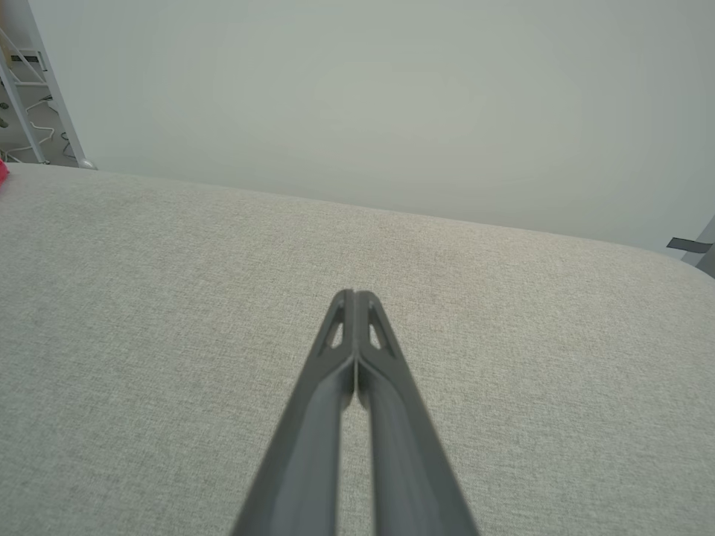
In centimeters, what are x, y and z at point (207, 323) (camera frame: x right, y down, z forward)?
(-11.2, 4.2, 26.9)

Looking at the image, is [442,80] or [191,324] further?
[442,80]

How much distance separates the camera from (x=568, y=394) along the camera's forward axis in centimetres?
25.3

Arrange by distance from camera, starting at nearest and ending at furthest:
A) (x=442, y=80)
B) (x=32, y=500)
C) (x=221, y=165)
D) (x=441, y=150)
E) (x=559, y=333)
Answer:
(x=32, y=500)
(x=559, y=333)
(x=442, y=80)
(x=441, y=150)
(x=221, y=165)

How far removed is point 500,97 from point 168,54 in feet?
1.723

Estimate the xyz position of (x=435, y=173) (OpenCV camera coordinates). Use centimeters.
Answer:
(12.9, -15.6, 61.3)

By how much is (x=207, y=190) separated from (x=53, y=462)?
0.335m

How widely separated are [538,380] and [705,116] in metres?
0.500

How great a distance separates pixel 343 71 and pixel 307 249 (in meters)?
0.335

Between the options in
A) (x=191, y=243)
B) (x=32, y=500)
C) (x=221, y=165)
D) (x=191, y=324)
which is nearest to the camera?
(x=32, y=500)

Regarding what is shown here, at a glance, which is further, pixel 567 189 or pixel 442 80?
pixel 567 189

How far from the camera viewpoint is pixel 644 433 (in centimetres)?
23.6

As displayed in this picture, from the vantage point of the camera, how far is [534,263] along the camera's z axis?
38.3 cm

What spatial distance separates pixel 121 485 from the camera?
0.608ft

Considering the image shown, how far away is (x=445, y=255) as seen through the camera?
373 mm

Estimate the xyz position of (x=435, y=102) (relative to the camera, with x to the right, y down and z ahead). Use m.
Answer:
(0.115, -0.246, 0.545)

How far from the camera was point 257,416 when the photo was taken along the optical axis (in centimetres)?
22.0

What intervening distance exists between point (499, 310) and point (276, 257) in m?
0.201

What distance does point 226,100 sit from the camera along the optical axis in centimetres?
60.7

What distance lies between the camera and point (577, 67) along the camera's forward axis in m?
0.484

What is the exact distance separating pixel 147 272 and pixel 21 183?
286 mm

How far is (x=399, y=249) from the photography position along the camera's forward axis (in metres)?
0.376

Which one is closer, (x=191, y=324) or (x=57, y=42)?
(x=191, y=324)
